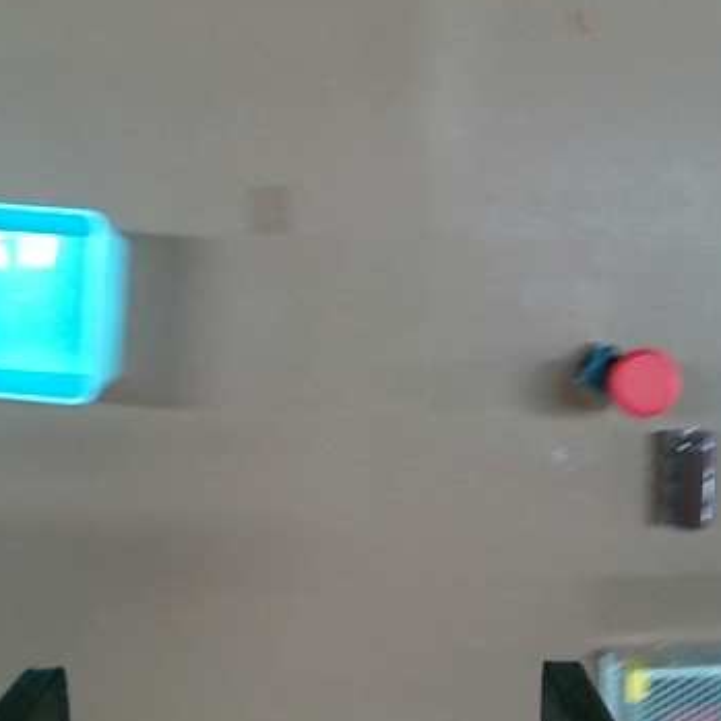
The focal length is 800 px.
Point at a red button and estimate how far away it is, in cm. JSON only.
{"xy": [645, 383], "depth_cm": 43.9}
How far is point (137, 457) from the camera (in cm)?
51.5
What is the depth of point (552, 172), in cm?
50.1
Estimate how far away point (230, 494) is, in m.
0.517
